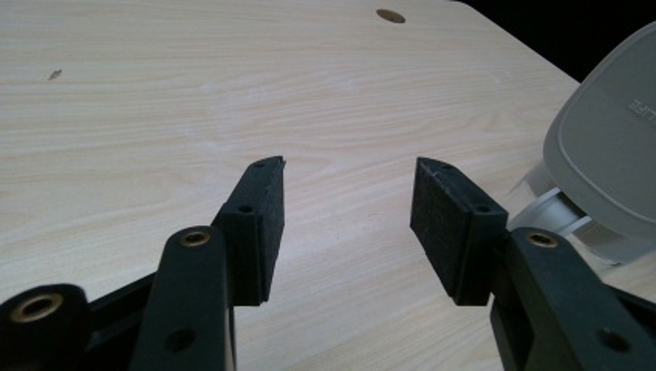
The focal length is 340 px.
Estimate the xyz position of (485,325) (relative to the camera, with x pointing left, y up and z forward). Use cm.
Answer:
(-10.2, -9.1, 21.8)

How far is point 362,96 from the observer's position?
36.0 cm

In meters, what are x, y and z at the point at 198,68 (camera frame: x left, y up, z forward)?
(0.125, 0.113, 0.324)

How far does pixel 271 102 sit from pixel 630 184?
0.264 metres

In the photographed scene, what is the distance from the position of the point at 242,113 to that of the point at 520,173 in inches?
10.97

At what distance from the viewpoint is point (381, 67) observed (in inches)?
16.36

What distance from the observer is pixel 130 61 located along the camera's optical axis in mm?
307

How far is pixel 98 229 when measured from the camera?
0.651ft

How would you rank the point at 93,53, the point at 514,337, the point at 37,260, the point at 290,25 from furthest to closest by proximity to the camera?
the point at 290,25, the point at 93,53, the point at 37,260, the point at 514,337

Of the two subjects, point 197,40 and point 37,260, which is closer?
point 37,260

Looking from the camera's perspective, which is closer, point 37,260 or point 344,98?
point 37,260

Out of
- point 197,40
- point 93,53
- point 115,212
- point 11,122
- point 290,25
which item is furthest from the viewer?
point 290,25

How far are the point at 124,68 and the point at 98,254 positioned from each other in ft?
0.618

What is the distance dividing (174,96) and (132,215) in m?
0.126

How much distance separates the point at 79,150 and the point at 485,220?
262 millimetres

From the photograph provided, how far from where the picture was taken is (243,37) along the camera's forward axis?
1.254ft

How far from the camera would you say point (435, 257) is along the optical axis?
0.097 meters

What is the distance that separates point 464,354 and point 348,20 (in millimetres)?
445

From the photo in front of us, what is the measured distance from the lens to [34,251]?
18.2 cm

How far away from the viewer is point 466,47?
527 mm

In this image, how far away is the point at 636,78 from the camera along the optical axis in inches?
5.41

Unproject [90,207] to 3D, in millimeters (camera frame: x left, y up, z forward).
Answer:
(147, -14, 206)

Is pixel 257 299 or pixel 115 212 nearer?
pixel 257 299
